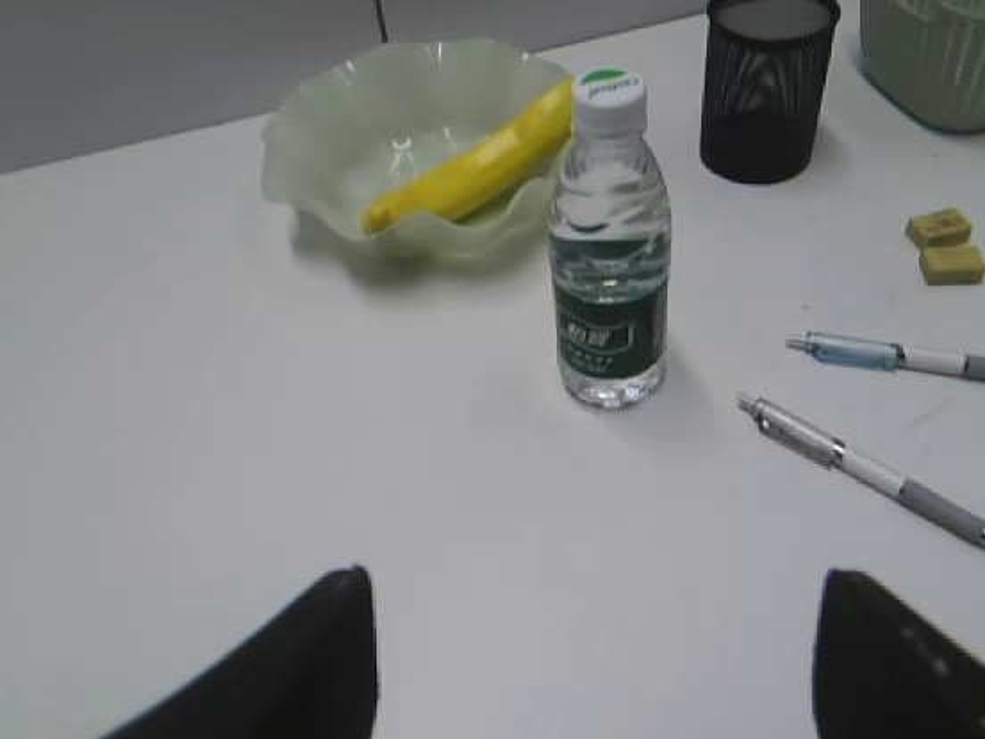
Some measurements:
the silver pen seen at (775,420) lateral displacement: right by 10 centimeters
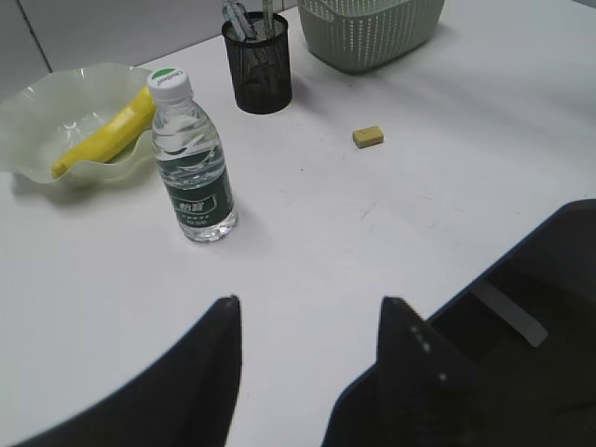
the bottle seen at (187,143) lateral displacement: left by 9 centimeters
